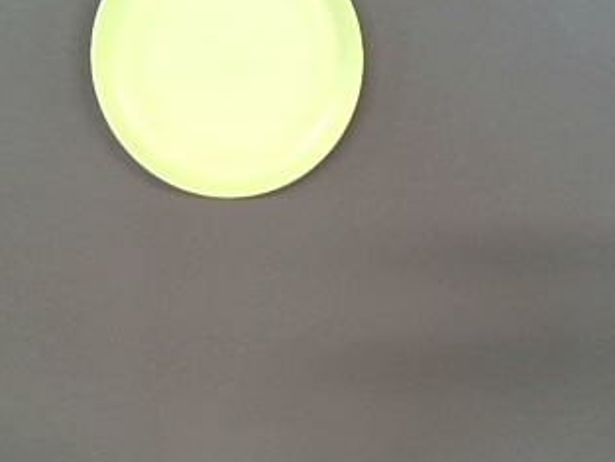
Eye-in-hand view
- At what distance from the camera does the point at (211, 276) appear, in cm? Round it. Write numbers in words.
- fifty-seven centimetres
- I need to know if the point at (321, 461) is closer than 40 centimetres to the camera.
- no
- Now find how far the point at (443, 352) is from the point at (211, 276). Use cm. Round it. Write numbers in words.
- nineteen centimetres
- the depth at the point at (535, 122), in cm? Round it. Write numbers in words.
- fifty-seven centimetres
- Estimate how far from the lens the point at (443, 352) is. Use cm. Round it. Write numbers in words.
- sixty-one centimetres
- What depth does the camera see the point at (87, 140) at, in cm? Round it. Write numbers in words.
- fifty-four centimetres
